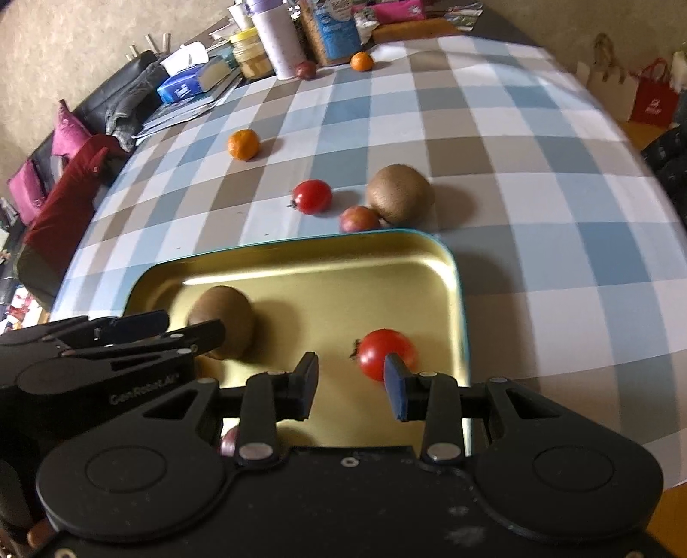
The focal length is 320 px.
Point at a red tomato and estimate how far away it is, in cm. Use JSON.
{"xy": [378, 344], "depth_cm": 19.4}
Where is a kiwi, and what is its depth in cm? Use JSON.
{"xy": [223, 303], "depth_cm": 22.7}
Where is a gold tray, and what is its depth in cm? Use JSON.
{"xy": [320, 293], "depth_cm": 25.6}
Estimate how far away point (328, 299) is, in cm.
25.1
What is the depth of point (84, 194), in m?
0.520
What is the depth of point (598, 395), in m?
0.162
